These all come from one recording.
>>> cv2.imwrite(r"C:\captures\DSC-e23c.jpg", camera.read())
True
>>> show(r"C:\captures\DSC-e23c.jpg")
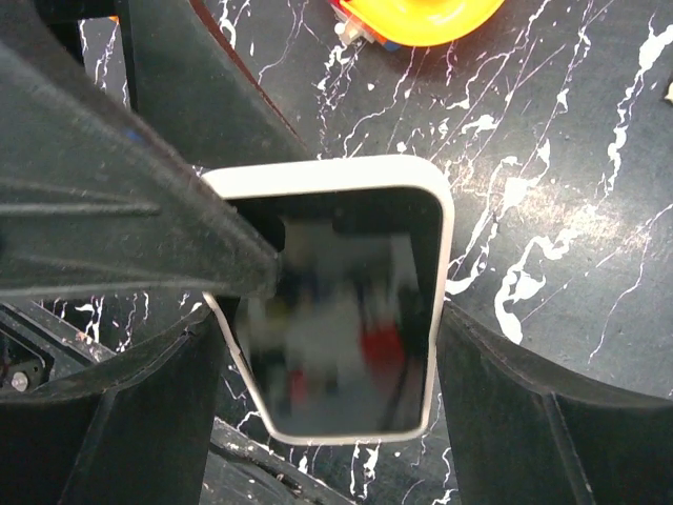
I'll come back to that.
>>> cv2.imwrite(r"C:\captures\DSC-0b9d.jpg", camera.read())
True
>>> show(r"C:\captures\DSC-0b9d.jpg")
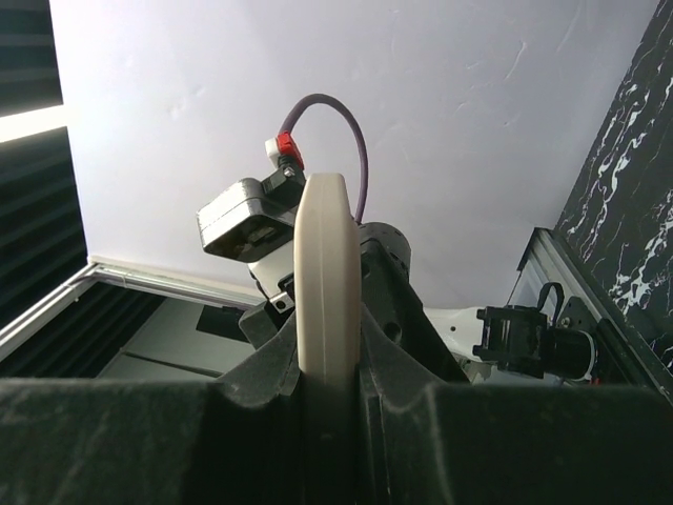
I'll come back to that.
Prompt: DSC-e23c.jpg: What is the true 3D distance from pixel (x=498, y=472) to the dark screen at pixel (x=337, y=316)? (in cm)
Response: My estimate is 6.3 cm.

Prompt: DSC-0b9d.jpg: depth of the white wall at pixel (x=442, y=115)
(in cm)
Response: 69.8 cm from the camera.

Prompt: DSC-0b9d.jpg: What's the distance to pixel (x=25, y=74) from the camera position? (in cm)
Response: 247.3 cm from the camera.

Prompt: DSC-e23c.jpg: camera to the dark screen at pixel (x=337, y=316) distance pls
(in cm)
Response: I'd say 13.3 cm.

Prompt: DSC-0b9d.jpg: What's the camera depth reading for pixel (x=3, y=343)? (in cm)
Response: It's 71.4 cm away.

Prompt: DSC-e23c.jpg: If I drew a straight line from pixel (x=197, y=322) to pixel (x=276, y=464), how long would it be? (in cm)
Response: Close to 26.1 cm.

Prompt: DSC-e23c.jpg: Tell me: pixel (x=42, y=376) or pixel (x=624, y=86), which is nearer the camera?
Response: Pixel (x=624, y=86) is the nearer one.

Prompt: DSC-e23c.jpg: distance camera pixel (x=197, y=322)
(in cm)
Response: 11.9 cm from the camera.

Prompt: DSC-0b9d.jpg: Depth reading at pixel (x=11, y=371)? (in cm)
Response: That's 271.2 cm.

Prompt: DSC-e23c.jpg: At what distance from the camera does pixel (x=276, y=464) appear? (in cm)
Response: 33.3 cm, roughly.

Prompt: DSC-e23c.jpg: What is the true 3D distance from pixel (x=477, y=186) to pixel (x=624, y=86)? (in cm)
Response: That's roughly 9.9 cm.

